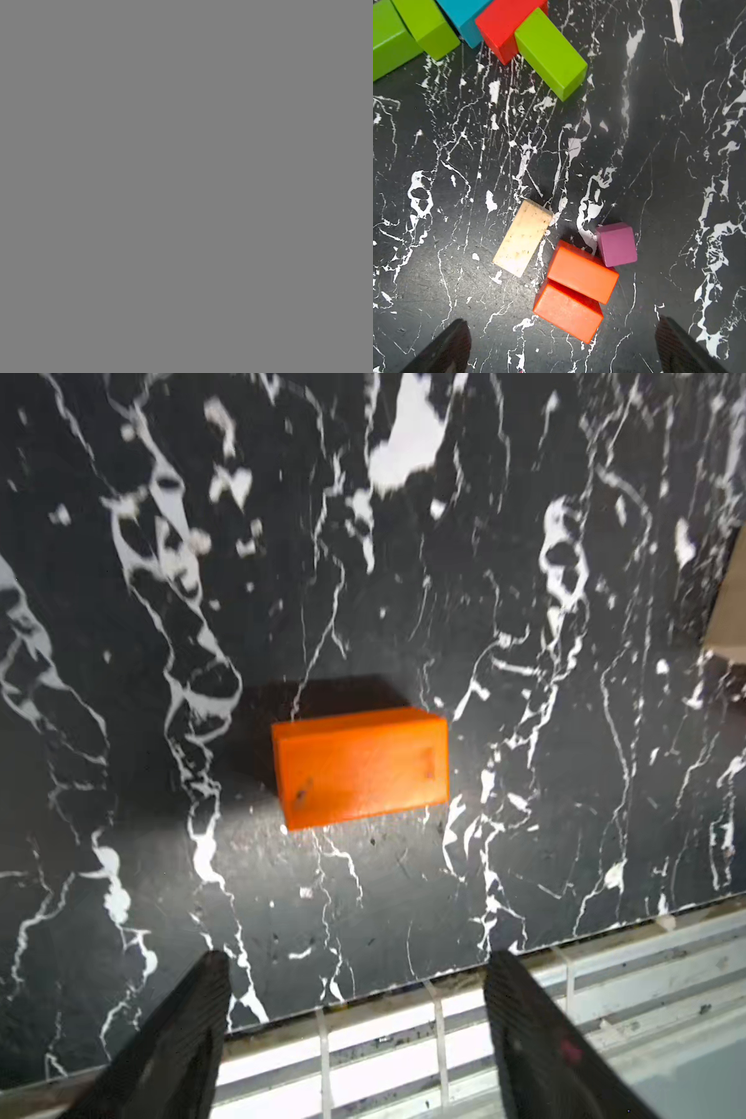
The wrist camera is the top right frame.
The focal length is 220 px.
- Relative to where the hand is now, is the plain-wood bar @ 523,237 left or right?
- left
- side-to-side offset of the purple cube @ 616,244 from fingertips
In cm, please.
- right: 3.9 cm
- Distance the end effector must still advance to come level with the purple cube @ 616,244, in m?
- about 0.102 m
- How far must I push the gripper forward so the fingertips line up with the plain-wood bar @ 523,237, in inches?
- about 4.0 in
